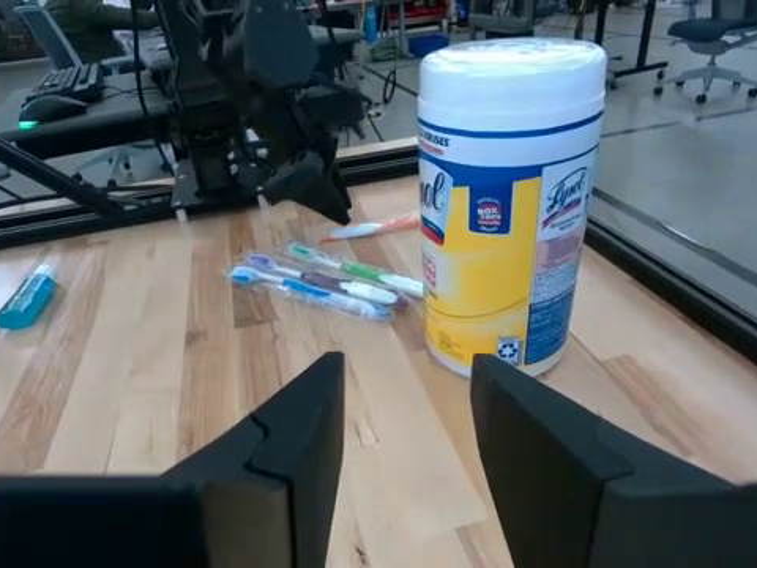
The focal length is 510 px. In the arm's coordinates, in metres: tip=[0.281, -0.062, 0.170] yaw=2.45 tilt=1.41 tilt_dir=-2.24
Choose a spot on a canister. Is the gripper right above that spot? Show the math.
Canister: at (507, 202)
Where the gripper would land: below the image
Offset right in the image ≈ 0.068 m
Offset up in the image ≈ 0.192 m
Image right, in the arm's axes = (cos(yaw), sin(yaw)) = (cos(2.45), sin(2.45)) = (-0.770, 0.638)
Image up, in the arm's axes = (-sin(yaw), cos(yaw)) = (-0.638, -0.770)
Move = offset right × image right + offset up × image up = 0.068 × (-0.770, 0.638) + 0.192 × (-0.638, -0.770) = (-0.175, -0.104) m
New position = tip + move = (0.281, -0.062) + (-0.175, -0.104) = (0.106, -0.166) m
Distance to move = √((-0.175)² + (-0.104)²) = 0.204 m
Lined up (within 0.02 m)? 0.204 ≥ 0.02, so no
